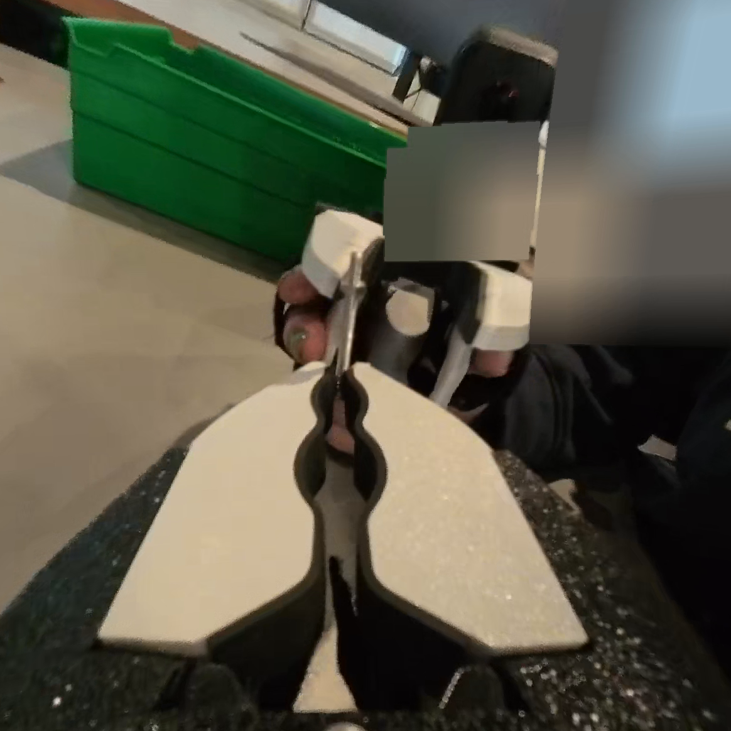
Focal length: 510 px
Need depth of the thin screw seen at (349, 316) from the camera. 12.8 centimeters.
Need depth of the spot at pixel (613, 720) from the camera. 5.5 centimeters.
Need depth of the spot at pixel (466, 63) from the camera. 21.8 centimeters.
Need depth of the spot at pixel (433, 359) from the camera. 19.0 centimeters.
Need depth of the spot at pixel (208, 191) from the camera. 38.7 centimeters.
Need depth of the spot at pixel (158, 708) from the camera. 5.3 centimeters.
